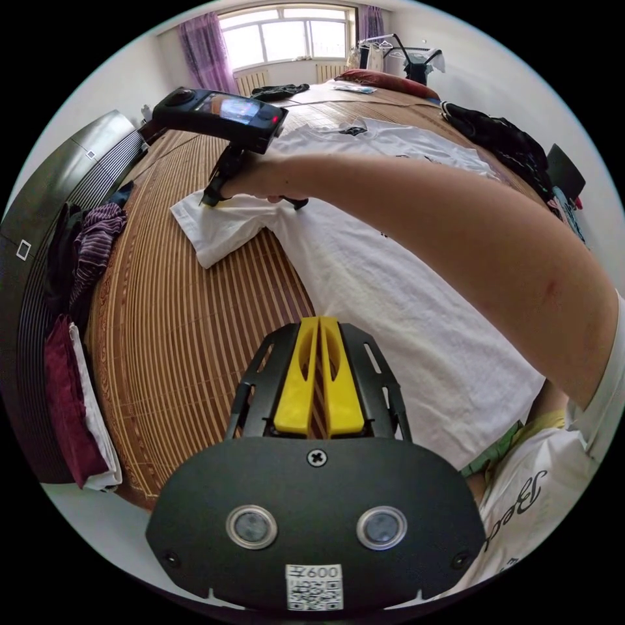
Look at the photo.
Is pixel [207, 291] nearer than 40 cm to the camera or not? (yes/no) Yes.
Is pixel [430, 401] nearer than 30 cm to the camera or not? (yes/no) Yes.
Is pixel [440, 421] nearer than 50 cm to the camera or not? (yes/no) Yes.
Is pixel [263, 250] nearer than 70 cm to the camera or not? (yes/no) Yes.
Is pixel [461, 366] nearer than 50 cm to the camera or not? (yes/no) Yes.
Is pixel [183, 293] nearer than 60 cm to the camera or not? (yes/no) Yes.
